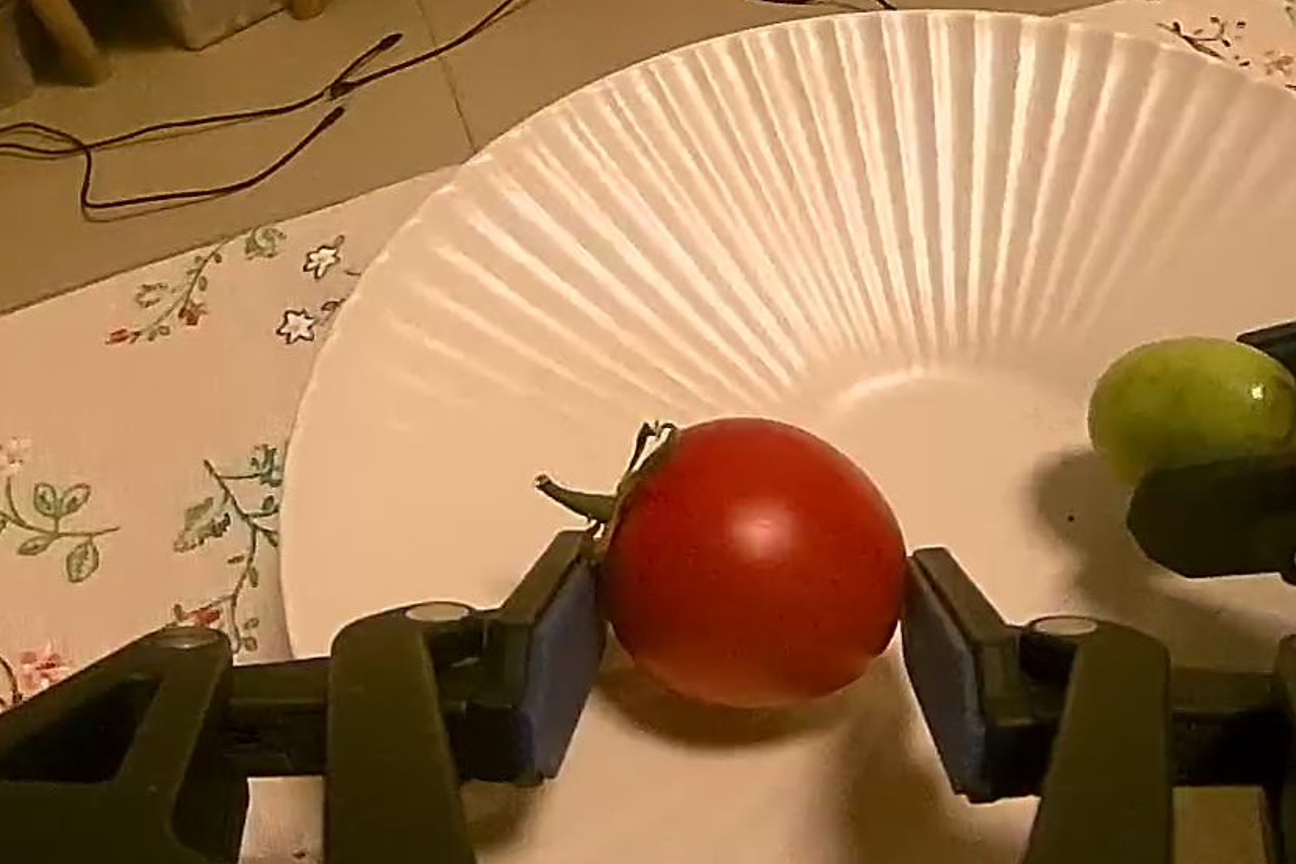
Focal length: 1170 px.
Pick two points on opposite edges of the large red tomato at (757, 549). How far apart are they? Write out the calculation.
Real span: about 3.6 cm
Edge pixels: (727, 704), (783, 424)
Span in the image = sqrt((783 - 727)^2 + (704 - 424)^2) = 286 px
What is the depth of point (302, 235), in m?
0.258
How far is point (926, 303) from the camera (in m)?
0.225
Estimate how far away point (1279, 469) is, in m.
0.144
